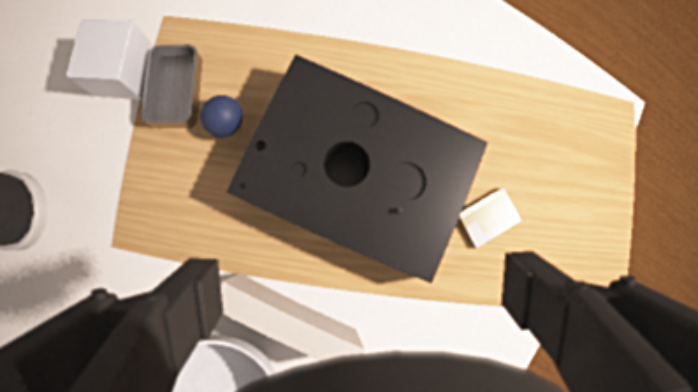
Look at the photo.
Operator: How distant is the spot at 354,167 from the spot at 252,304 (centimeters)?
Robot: 17.5 cm.
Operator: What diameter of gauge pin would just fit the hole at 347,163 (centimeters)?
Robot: 4.1 cm.
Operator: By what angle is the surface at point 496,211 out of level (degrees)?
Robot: 0 degrees.
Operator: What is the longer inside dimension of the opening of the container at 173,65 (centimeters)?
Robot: 7.7 cm.
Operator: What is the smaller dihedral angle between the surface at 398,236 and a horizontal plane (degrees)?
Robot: 0 degrees.
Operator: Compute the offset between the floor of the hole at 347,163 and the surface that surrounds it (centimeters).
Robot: 5.7 cm.
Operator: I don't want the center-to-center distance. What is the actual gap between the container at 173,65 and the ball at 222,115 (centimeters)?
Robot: 0.9 cm.
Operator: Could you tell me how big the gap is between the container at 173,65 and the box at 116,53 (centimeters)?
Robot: 0.6 cm.
